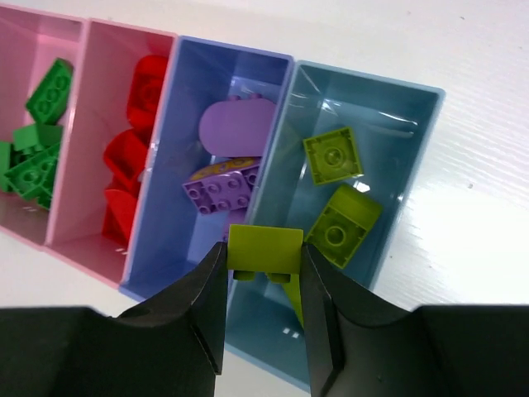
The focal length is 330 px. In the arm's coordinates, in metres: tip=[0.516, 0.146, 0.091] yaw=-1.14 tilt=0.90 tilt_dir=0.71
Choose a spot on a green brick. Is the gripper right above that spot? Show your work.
Green brick: at (46, 105)
Where the gripper would land: (264, 249)
Offset right in the picture ≈ -0.252 m
Offset up in the picture ≈ 0.117 m
Picture right, in the arm's axes = (cos(yaw), sin(yaw)) = (cos(-1.14), sin(-1.14)) = (0.418, -0.909)
Picture up, in the arm's axes = (-sin(yaw), cos(yaw)) = (0.909, 0.418)
Move = offset right × picture right + offset up × picture up = -0.252 × (0.418, -0.909) + 0.117 × (0.909, 0.418) = (0.001, 0.278) m
Goal = tip + move = (0.516, 0.146) + (0.001, 0.278) = (0.517, 0.424) m
Length of the move = √(0.001² + 0.278²) = 0.278 m
Lined up (within 0.02 m)? 0.278 ≥ 0.02, so no
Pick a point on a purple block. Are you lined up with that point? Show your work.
Purple block: at (234, 128)
Where the gripper would land: (264, 249)
Offset right in the picture ≈ -0.044 m
Offset up in the picture ≈ 0.072 m
Picture right, in the arm's axes = (cos(yaw), sin(yaw)) = (cos(-1.14), sin(-1.14)) = (0.418, -0.909)
Picture up, in the arm's axes = (-sin(yaw), cos(yaw)) = (0.909, 0.418)
Move = offset right × picture right + offset up × picture up = -0.044 × (0.418, -0.909) + 0.072 × (0.909, 0.418) = (0.047, 0.070) m
Goal = tip + move = (0.516, 0.146) + (0.047, 0.070) = (0.563, 0.216) m
Length of the move = √(0.047² + 0.070²) = 0.084 m
Lined up (within 0.02 m)? 0.084 ≥ 0.02, so no
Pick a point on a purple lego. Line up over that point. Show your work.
Purple lego: at (221, 186)
Where the gripper would land: (264, 249)
Offset right in the picture ≈ -0.057 m
Offset up in the picture ≈ 0.033 m
Picture right, in the arm's axes = (cos(yaw), sin(yaw)) = (cos(-1.14), sin(-1.14)) = (0.418, -0.909)
Picture up, in the arm's axes = (-sin(yaw), cos(yaw)) = (0.909, 0.418)
Move = offset right × picture right + offset up × picture up = -0.057 × (0.418, -0.909) + 0.033 × (0.909, 0.418) = (0.006, 0.066) m
Goal = tip + move = (0.516, 0.146) + (0.006, 0.066) = (0.522, 0.212) m
Length of the move = √(0.006² + 0.066²) = 0.066 m
Lined up already (within 0.02 m)? 0.066 ≥ 0.02, so no
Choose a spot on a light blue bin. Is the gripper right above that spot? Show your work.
Light blue bin: at (390, 113)
Where the gripper would land: (264, 249)
Offset right in the picture ≈ 0.058 m
Offset up in the picture ≈ 0.080 m
Picture right, in the arm's axes = (cos(yaw), sin(yaw)) = (cos(-1.14), sin(-1.14)) = (0.418, -0.909)
Picture up, in the arm's axes = (-sin(yaw), cos(yaw)) = (0.909, 0.418)
Move = offset right × picture right + offset up × picture up = 0.058 × (0.418, -0.909) + 0.080 × (0.909, 0.418) = (0.097, -0.019) m
Goal = tip + move = (0.516, 0.146) + (0.097, -0.019) = (0.613, 0.127) m
Length of the move = √(0.097² + (-0.019)²) = 0.099 m
Lined up (within 0.02 m)? 0.099 ≥ 0.02, so no
